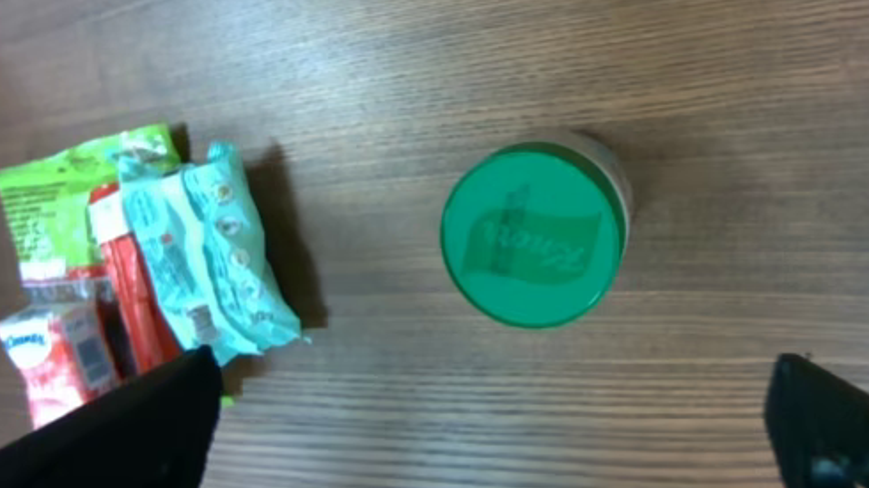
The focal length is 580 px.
- Two claims: the green packet at (x=43, y=187) is to the left of the pale teal plastic packet at (x=188, y=206), or the green packet at (x=43, y=187) is to the right of the pale teal plastic packet at (x=188, y=206), from the camera's view. Which direction appears in the false claim: right or left?
- right
- To stack the pale teal plastic packet at (x=188, y=206) on top of the green packet at (x=43, y=187), which way across the picture must the pale teal plastic packet at (x=188, y=206) be moved, right or left?
- left
